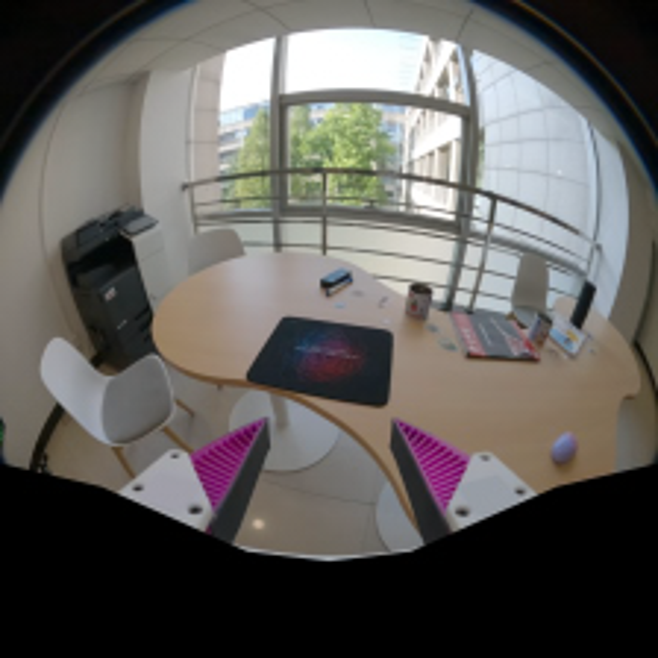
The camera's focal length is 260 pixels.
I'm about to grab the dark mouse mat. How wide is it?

It's about 29.5 centimetres across.

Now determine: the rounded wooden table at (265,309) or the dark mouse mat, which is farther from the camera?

Farther: the rounded wooden table

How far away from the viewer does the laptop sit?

It's about 65.4 centimetres away.

